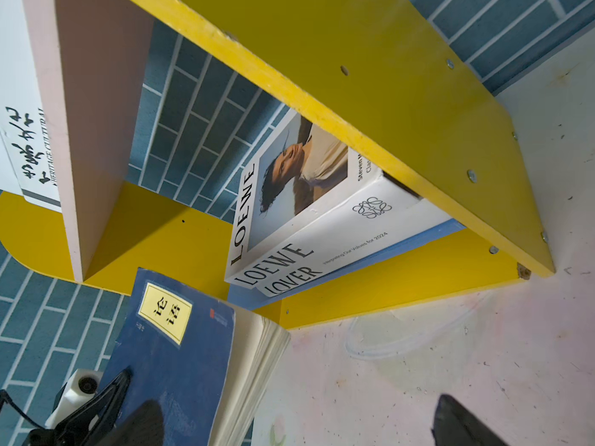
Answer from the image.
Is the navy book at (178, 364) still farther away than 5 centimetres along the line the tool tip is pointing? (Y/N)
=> Y
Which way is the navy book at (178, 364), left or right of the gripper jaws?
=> My answer: left.
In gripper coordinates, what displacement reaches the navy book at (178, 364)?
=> Move 8.3 centimetres to the left, 8.0 centimetres down and 9.3 centimetres forward.
